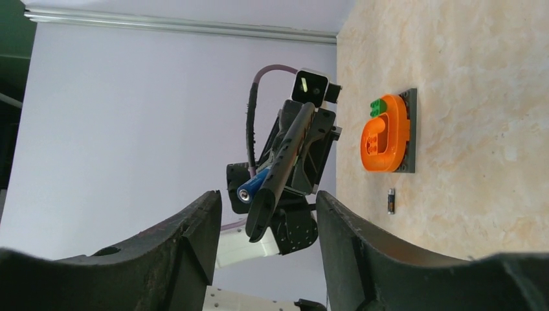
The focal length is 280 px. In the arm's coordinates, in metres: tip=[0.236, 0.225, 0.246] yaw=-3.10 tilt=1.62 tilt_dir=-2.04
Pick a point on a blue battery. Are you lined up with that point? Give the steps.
Blue battery: at (246, 190)
Where the gripper would land, going straight down: (267, 195)
Error right in the image ≈ -0.001 m
Error up in the image ≈ 0.006 m
Image right, in the arm's axes = (cos(yaw), sin(yaw)) = (cos(-3.10), sin(-3.10)) = (-0.999, -0.042)
Image up, in the arm's axes = (-sin(yaw), cos(yaw)) = (0.042, -0.999)
Move = error right × image right + error up × image up = -0.001 × (-0.999, -0.042) + 0.006 × (0.042, -0.999) = (0.001, -0.006) m
Goal = tip + move = (0.236, 0.225) + (0.001, -0.006) = (0.237, 0.219) m
Distance to move = √(0.001² + (-0.006)²) = 0.006 m
Lined up (within 0.02 m)? 0.006 < 0.02, so yes
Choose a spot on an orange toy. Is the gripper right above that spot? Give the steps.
Orange toy: at (386, 132)
Where the gripper would land, going straight down: (267, 195)
Error right in the image ≈ -0.032 m, ignoring height (the point only appears right of the landing spot because of the viewpoint)
Error up in the image ≈ 0.329 m
Image right, in the arm's axes = (cos(yaw), sin(yaw)) = (cos(-3.10), sin(-3.10)) = (-0.999, -0.042)
Image up, in the arm's axes = (-sin(yaw), cos(yaw)) = (0.042, -0.999)
Move = error right × image right + error up × image up = -0.032 × (-0.999, -0.042) + 0.329 × (0.042, -0.999) = (0.046, -0.327) m
Goal = tip + move = (0.236, 0.225) + (0.046, -0.327) = (0.282, -0.102) m
Distance to move = √(0.046² + (-0.327)²) = 0.330 m
Lined up (within 0.02 m)? 0.330 ≥ 0.02, so no
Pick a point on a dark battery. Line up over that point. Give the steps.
Dark battery: at (392, 190)
Where the gripper would land, going straight down: (267, 195)
Error right in the image ≈ -0.120 m, ignoring height (the point only appears right of the landing spot because of the viewpoint)
Error up in the image ≈ 0.286 m
Image right, in the arm's axes = (cos(yaw), sin(yaw)) = (cos(-3.10), sin(-3.10)) = (-0.999, -0.042)
Image up, in the arm's axes = (-sin(yaw), cos(yaw)) = (0.042, -0.999)
Move = error right × image right + error up × image up = -0.120 × (-0.999, -0.042) + 0.286 × (0.042, -0.999) = (0.132, -0.281) m
Goal = tip + move = (0.236, 0.225) + (0.132, -0.281) = (0.368, -0.056) m
Distance to move = √(0.132² + (-0.281)²) = 0.310 m
Lined up before moving (within 0.02 m)? 0.310 ≥ 0.02, so no
